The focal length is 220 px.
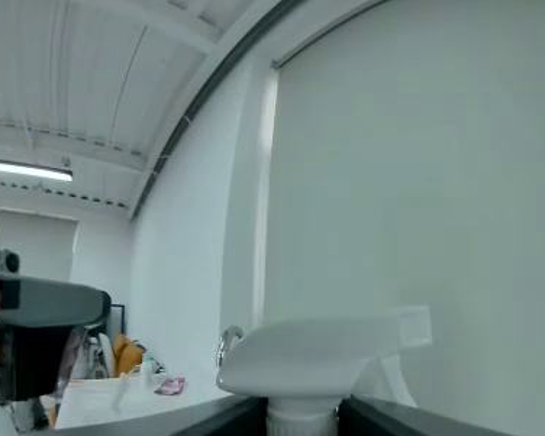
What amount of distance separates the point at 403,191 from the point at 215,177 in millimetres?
840

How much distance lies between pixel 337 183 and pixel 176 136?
6.640 feet

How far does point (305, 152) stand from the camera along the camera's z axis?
3.022ft

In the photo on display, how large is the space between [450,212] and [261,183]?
783 millimetres

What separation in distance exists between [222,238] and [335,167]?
49.6 centimetres

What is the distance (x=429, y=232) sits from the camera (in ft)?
1.537

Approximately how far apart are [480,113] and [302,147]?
2.155 feet

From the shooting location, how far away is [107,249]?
3.306 m

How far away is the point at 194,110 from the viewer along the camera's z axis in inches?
77.12

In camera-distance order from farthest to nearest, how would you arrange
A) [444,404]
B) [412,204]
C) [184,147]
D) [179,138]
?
[179,138] → [184,147] → [412,204] → [444,404]

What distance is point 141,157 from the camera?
265.1 cm

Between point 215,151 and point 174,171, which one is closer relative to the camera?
point 215,151

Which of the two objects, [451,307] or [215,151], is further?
[215,151]

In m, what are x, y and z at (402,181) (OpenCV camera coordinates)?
(0.359, -0.118, 0.567)

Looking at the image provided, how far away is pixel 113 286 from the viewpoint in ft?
10.309

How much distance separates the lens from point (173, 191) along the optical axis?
175.5cm

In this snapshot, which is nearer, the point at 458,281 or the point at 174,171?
the point at 458,281

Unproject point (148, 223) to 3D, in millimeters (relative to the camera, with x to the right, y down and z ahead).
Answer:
(-1414, 15, 2425)

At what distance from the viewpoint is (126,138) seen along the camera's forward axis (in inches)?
92.41

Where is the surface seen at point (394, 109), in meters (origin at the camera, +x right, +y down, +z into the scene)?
(0.385, -0.381, 0.657)

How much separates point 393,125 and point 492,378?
754mm

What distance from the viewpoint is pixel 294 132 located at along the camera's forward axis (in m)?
1.023

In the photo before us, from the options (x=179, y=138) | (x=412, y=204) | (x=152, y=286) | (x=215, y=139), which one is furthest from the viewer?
(x=179, y=138)
